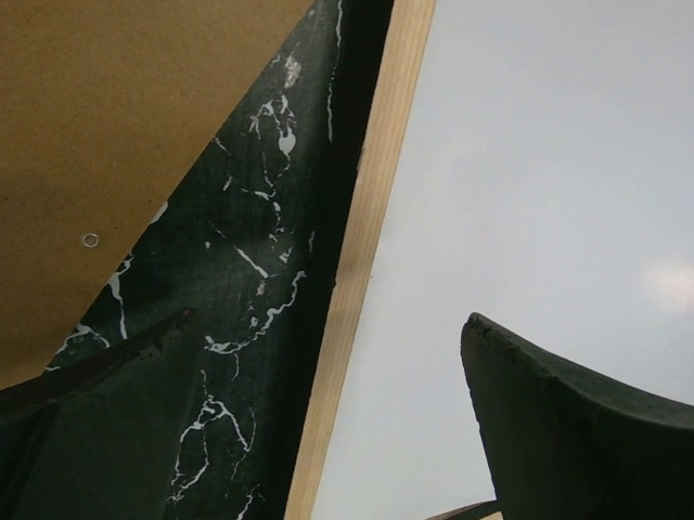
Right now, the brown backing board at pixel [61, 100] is 9.6cm from the gripper tips.
